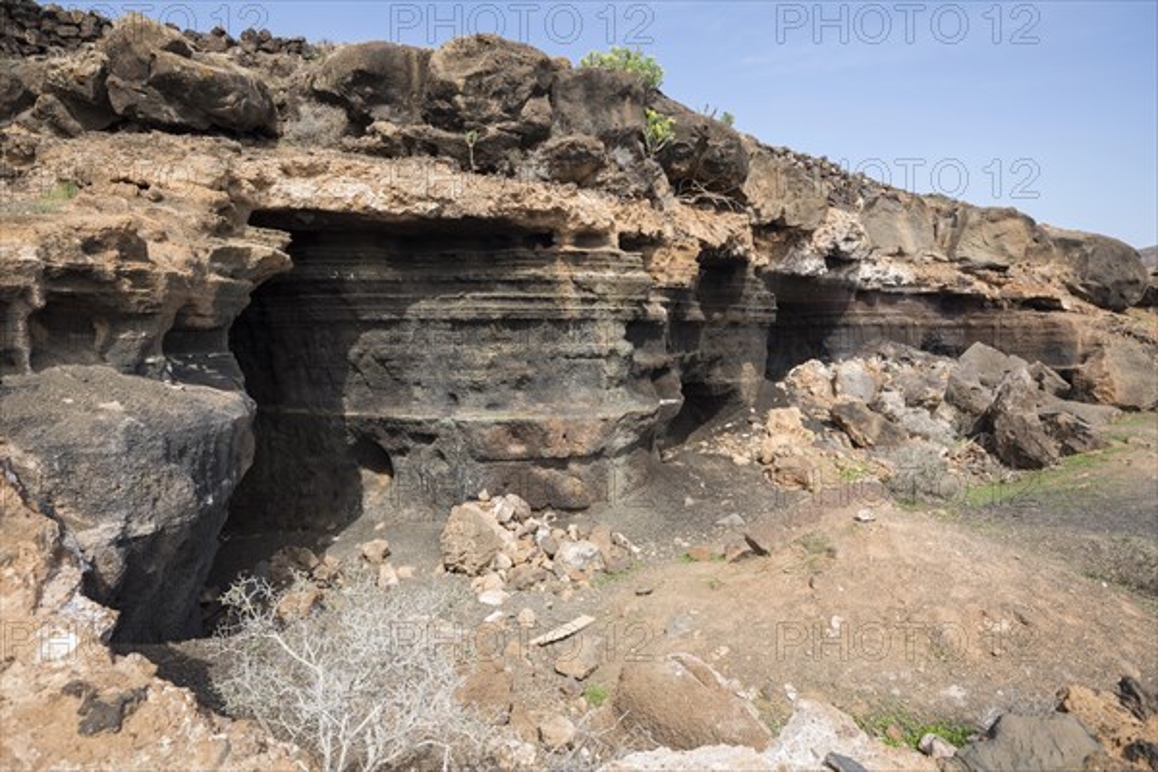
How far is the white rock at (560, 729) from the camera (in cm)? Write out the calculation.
Opposite edges: (538, 731), (577, 731)
Actual size ≈ 23.2 cm
Size in pixels = 577 - 538 = 39 px
Focal length ≈ 740 px
Distance = focal length · actual size / size in pixels = 740 · 23.2 / 39 = 440.2 cm
